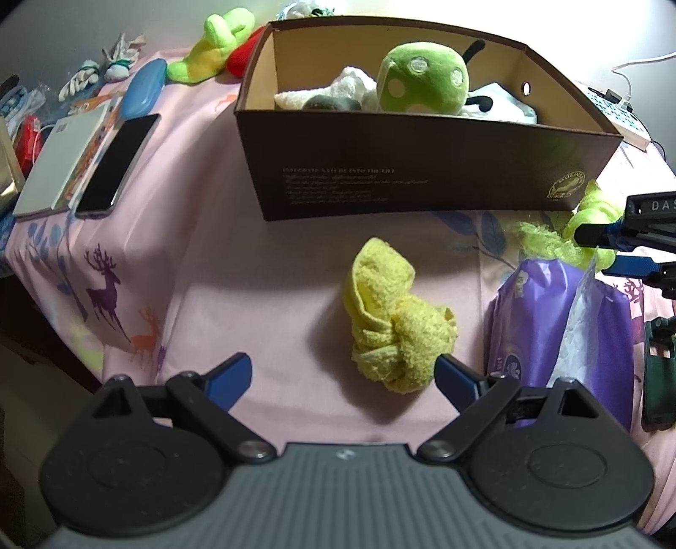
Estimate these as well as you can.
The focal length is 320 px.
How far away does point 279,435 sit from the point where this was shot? 0.188 metres
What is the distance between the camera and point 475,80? 0.340 metres
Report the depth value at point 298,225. 0.263 metres
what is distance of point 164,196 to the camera 0.296 metres
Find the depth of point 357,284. 0.193 metres
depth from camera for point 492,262 0.250 metres
